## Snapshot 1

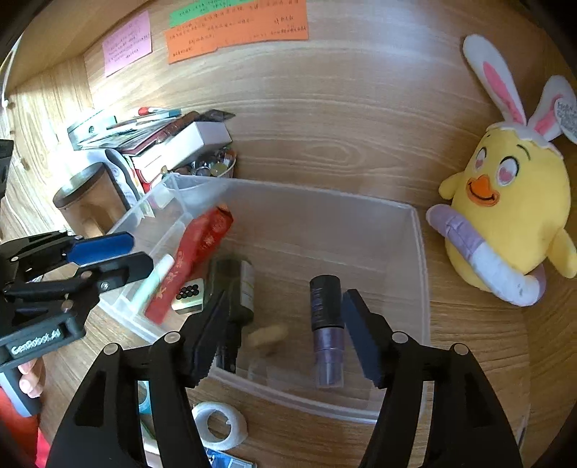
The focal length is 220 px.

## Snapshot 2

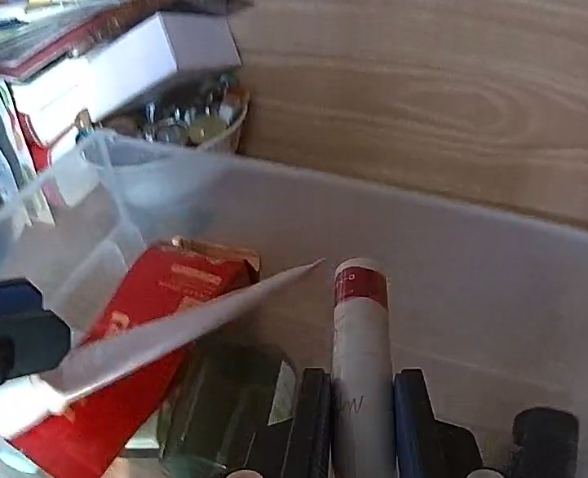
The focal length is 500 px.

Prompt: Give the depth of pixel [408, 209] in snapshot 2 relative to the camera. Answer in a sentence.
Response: It's about 18.5 centimetres away.

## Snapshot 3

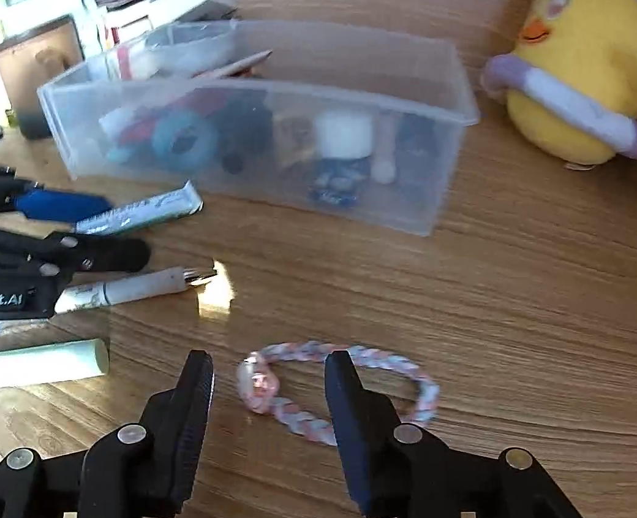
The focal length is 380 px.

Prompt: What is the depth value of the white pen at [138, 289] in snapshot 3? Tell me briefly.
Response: Around 15.8 centimetres.

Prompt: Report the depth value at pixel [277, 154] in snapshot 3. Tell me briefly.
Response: 18.6 centimetres from the camera.

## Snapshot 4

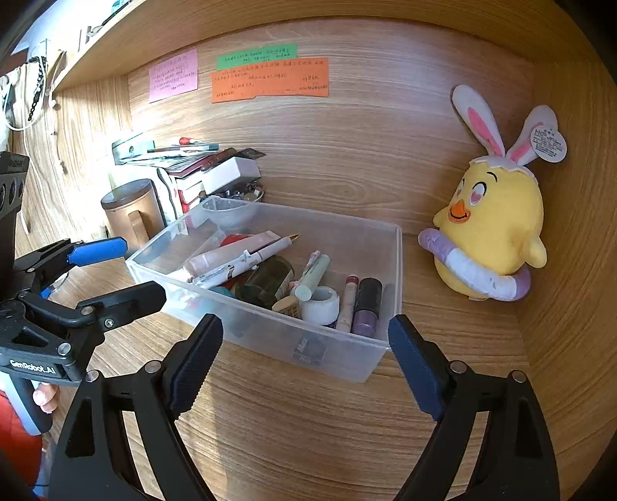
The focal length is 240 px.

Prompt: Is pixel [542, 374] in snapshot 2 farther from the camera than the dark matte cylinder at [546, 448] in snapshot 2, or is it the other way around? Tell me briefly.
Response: Pixel [542, 374] in snapshot 2, by depth.

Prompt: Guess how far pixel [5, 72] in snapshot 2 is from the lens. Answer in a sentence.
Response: The depth is 24.2 centimetres.

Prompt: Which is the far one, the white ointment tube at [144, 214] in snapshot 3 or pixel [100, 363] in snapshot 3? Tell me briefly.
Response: The white ointment tube at [144, 214] in snapshot 3.

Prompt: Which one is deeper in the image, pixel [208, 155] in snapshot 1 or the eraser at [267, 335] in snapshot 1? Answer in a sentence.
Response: Pixel [208, 155] in snapshot 1 sits farther back.

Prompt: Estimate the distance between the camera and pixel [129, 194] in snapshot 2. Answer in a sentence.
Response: I'd estimate 26.3 centimetres.

